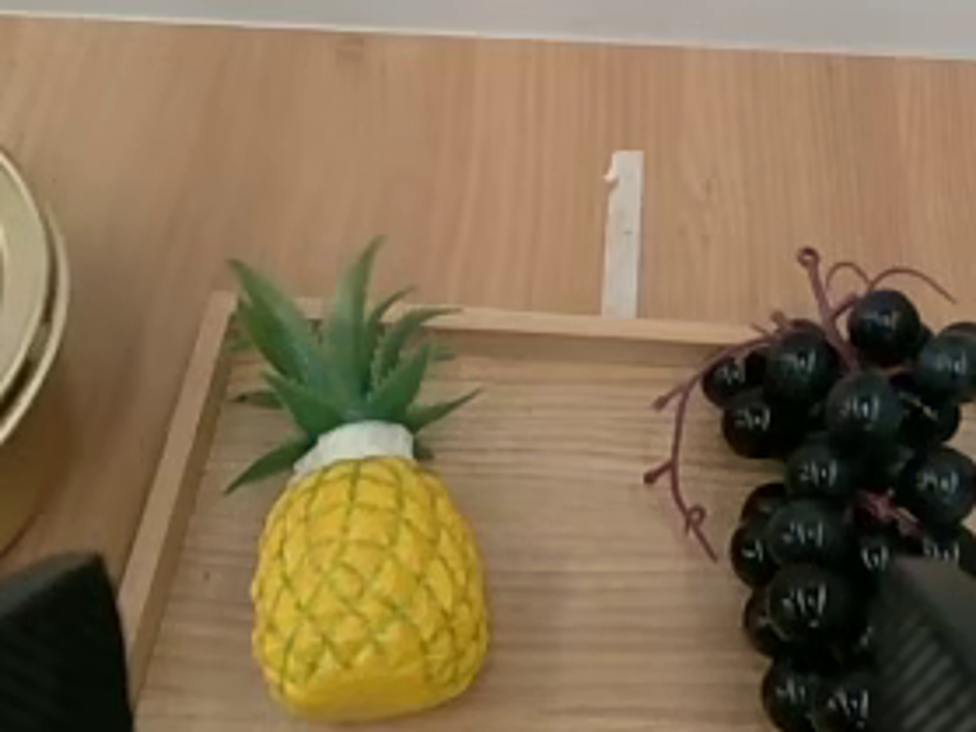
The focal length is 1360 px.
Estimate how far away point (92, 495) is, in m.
0.413
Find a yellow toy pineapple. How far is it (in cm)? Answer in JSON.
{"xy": [369, 565], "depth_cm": 33.1}
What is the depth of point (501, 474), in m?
0.412
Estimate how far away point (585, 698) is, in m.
0.371
